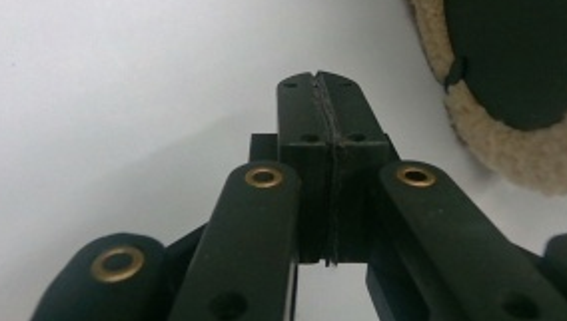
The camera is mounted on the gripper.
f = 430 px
The spot at pixel (x=238, y=156) is how far from the camera (mm)? A rough figure will do.
Roughly 151 millimeters
Depth of the spot at pixel (x=10, y=210) from the viewer (mm)? A rough figure will do.
Roughly 125 millimeters
I want to know how far the spot at pixel (x=22, y=118) is from the spot at pixel (x=360, y=36). Report lengths in mm. A rough figure will do.
Roughly 135 millimeters
what depth is the spot at pixel (x=360, y=36) at
Report lengths in mm. A rough figure will do.
Roughly 189 millimeters
